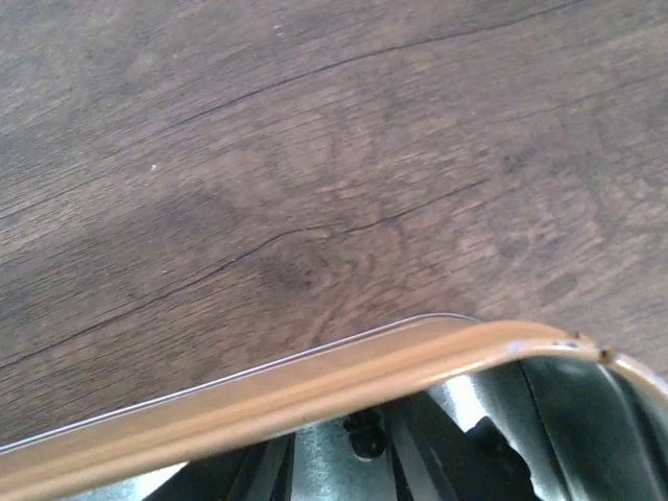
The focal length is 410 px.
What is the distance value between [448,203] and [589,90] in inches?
1.99

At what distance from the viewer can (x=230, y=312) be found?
10.7 centimetres

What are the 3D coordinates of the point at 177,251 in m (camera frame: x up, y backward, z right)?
(0.000, -0.110, -0.042)

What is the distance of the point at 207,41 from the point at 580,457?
0.142 meters

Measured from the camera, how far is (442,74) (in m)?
0.113

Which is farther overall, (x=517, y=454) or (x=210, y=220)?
(x=210, y=220)

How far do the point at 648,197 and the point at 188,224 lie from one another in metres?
0.123

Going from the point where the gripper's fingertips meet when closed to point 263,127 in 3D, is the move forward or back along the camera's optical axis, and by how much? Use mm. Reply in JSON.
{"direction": "forward", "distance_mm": 18}

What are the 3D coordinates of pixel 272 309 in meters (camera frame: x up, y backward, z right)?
(-0.015, -0.107, -0.015)

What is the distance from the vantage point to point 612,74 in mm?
111

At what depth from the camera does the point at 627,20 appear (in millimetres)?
112

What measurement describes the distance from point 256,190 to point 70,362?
68 millimetres

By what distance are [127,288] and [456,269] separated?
0.288 feet

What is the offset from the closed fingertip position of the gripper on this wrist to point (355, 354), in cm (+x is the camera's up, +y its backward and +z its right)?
(1.0, -0.1, 0.4)

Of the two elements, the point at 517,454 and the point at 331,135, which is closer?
the point at 517,454

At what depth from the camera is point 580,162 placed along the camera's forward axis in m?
0.108

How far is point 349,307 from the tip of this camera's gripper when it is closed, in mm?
23

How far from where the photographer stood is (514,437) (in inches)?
3.83

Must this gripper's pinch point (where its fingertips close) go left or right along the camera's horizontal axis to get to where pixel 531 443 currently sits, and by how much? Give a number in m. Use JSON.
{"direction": "right", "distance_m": 0.046}

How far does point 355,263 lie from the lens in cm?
10.7

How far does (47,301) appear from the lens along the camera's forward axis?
0.361 ft

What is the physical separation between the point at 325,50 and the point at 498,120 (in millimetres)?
52

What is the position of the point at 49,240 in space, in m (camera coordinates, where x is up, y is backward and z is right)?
(0.003, -0.112, -0.079)

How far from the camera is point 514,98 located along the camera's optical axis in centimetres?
11.1
